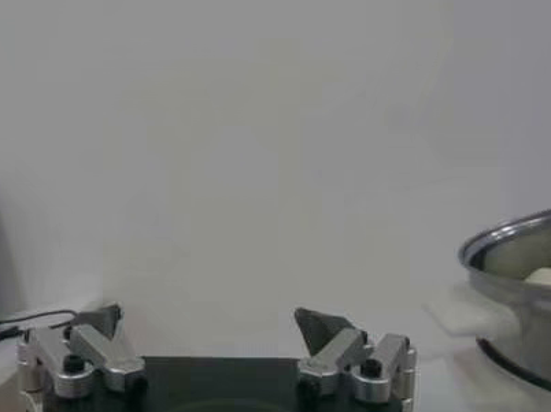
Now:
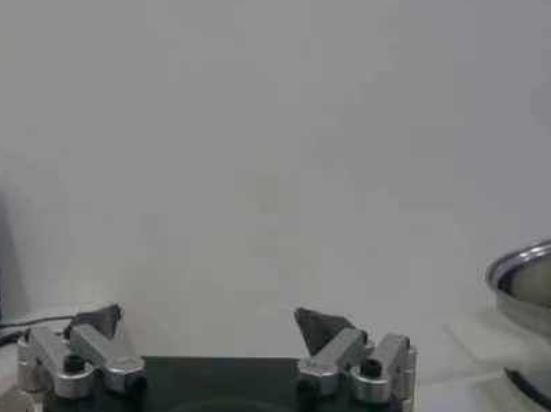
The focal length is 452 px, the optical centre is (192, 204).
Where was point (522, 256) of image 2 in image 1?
[494, 235]
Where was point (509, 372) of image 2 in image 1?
[479, 341]
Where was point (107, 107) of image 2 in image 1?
[95, 105]
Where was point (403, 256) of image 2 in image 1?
[387, 242]
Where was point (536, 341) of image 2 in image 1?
[503, 310]
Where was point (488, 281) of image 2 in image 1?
[461, 258]
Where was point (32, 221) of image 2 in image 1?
[25, 219]
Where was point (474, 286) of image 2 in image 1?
[456, 269]
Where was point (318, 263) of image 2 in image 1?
[305, 251]
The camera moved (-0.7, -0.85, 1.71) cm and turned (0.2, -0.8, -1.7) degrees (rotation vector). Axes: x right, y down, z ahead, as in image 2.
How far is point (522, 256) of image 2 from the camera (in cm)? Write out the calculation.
Same point in image 1: (494, 235)
Lens distortion: small
Without the rotation = (494, 235) rotated by (-0.2, 0.8, 1.7) degrees = (502, 246)
Parallax in x = 502 - 522 = -20 px
Pixels from centre = 502 - 192 = 310 px
Depth = (focal length * move right - pixels from centre * move ahead) / parallax = (452 * (-0.7) - 310 * 1.71) / (-20) = (-316.4 - 530.1) / (-20) = -846.5 / (-20) = 42.3 cm
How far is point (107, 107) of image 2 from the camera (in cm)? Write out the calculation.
Same point in image 1: (95, 105)
Lens distortion: small
Without the rotation = (95, 105) rotated by (-0.2, 0.8, 1.7) degrees = (105, 104)
Parallax in y = 104 - 107 = -3 px, too small to triangulate
Depth by eye: about 75.7 cm
